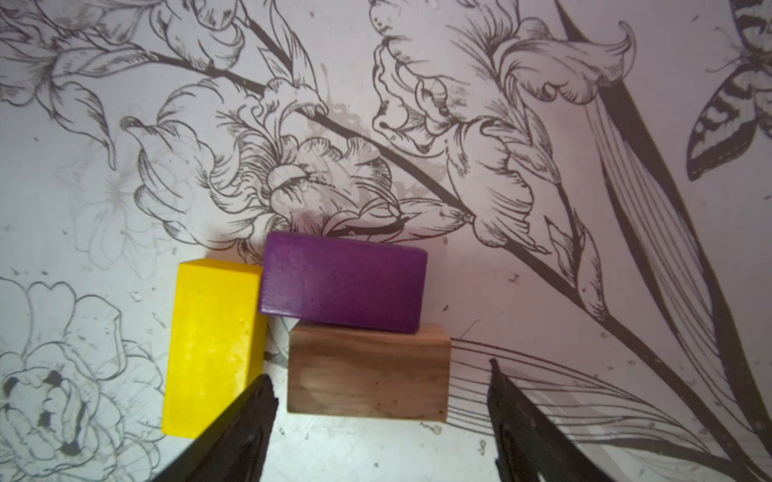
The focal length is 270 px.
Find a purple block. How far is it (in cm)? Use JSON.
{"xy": [333, 282], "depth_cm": 10.0}
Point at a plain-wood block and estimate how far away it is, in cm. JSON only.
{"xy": [358, 372], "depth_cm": 10.2}
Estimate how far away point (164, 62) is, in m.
0.111
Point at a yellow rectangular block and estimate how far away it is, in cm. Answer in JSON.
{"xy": [218, 322], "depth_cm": 10.0}
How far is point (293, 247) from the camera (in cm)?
9.9
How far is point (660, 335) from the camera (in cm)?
11.4
